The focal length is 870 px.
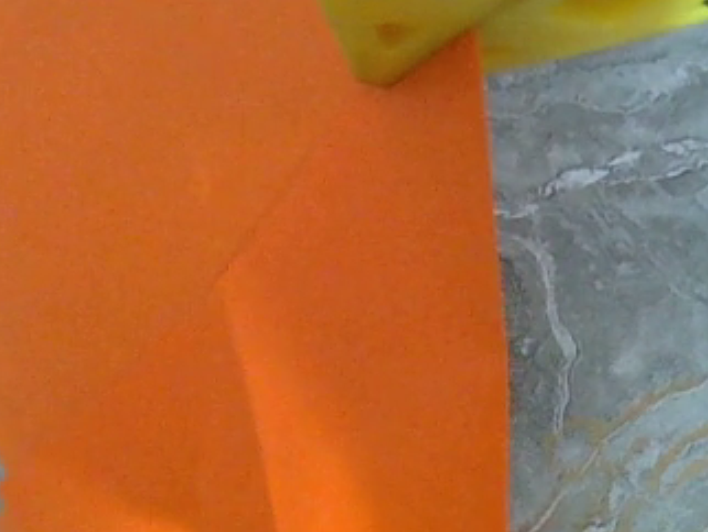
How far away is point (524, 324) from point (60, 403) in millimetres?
73

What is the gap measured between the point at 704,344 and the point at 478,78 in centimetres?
6.4

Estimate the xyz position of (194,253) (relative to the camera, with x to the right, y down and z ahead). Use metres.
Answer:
(-0.024, -0.002, 0.133)

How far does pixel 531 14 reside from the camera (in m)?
0.078

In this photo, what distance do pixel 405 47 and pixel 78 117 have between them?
0.083 meters

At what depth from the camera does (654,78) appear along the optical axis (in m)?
0.143

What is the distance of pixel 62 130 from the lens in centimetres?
14.7

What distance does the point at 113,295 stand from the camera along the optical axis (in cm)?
13.7

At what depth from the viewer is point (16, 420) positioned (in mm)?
139

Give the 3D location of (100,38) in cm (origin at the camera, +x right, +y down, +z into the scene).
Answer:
(-4.3, -3.8, 14.9)

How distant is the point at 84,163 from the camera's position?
144 mm

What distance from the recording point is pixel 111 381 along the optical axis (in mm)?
134

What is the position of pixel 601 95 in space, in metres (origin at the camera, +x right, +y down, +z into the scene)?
(0.042, -0.029, 0.143)

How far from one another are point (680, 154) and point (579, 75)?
0.072ft

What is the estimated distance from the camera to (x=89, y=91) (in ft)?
0.483

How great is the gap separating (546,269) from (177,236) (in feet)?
0.189

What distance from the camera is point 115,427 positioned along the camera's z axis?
13.2 cm

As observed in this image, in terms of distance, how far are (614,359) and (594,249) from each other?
0.018 meters
